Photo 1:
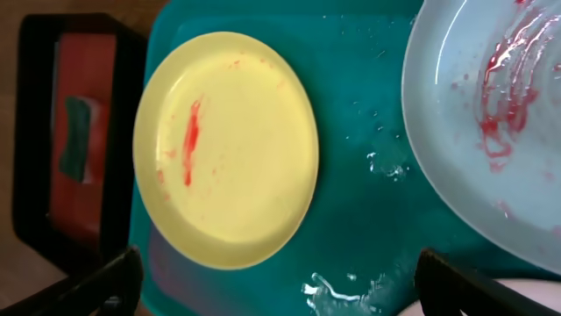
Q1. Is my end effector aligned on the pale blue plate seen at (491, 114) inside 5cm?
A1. No.

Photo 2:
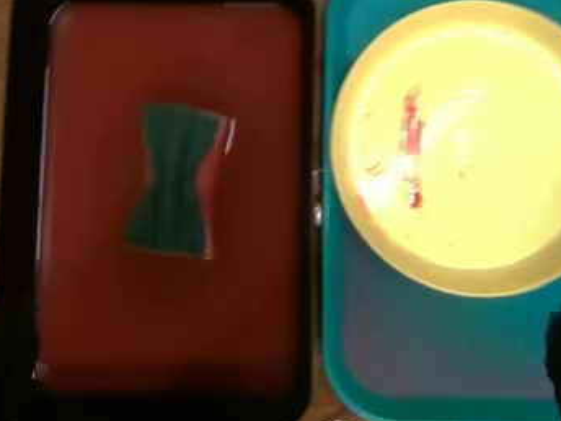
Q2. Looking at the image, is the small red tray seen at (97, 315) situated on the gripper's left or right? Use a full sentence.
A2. For alignment with the small red tray seen at (97, 315), the direction of travel is left.

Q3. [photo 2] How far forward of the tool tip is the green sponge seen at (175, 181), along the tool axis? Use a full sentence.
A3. Ignoring sideways offset, the green sponge seen at (175, 181) is ahead of the fingertips along the gripper's axis by 20.9cm.

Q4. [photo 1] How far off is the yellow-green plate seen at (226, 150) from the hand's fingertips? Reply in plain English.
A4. Straight-line range from the fingertips to the yellow-green plate seen at (226, 150): 16.1cm.

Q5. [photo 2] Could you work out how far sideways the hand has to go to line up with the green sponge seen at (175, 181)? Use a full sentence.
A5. The side offset from the fingertips to the green sponge seen at (175, 181) works out to 7.3cm to the left.

